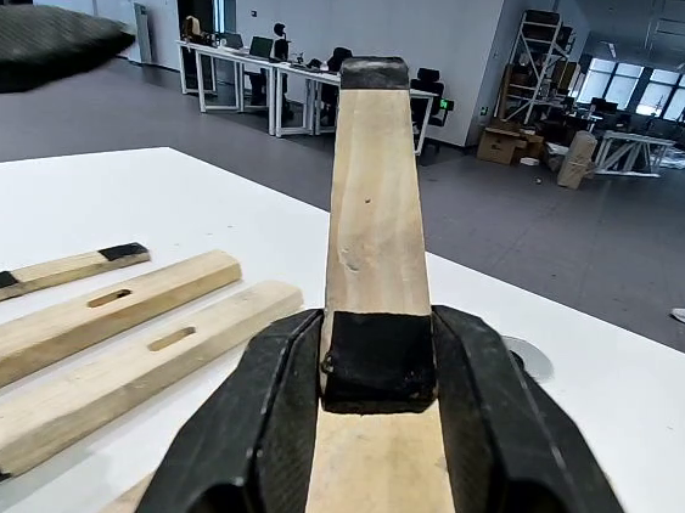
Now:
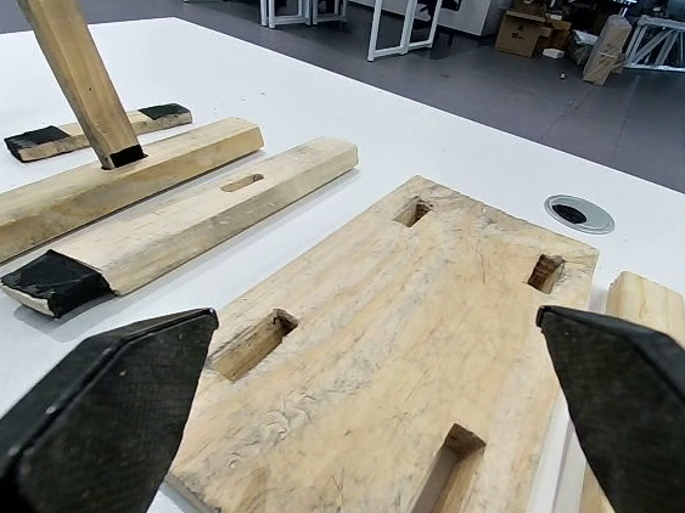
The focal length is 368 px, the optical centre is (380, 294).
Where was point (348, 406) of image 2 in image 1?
out of view
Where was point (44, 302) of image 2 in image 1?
out of view
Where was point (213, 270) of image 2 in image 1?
[119, 441]
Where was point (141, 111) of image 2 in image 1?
[101, 252]
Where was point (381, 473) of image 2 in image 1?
out of view
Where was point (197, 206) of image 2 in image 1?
[116, 370]
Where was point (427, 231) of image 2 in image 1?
hidden
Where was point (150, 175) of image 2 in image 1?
[83, 330]
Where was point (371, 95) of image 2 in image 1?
hidden
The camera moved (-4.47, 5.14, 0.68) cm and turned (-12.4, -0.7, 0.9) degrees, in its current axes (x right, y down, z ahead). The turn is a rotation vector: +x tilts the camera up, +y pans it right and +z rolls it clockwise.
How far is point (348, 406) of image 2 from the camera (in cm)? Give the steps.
Same point in image 1: out of view, so can't triangulate
Depth ~ 13.4 cm
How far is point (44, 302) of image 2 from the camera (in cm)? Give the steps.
Same point in image 1: out of view, so can't triangulate
Depth ~ 15.8 cm
